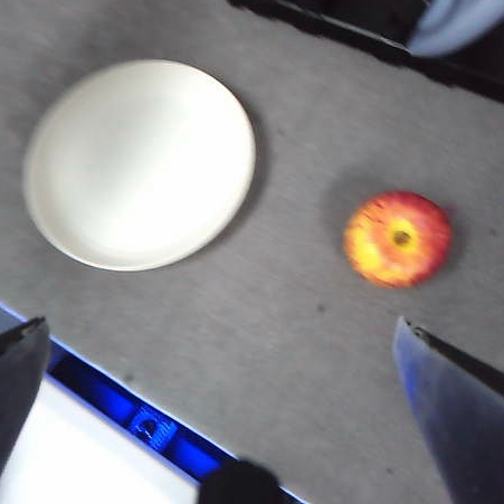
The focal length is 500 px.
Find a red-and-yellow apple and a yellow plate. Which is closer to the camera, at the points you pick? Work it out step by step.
Red-and-yellow apple: at (398, 239), depth ≈ 35.1 cm
Yellow plate: at (141, 163), depth ≈ 46.2 cm
Comparison: 35.1 < 46.2
Closer to the camera: red-and-yellow apple
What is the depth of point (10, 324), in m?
0.436
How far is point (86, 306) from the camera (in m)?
0.429
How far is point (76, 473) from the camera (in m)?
0.389
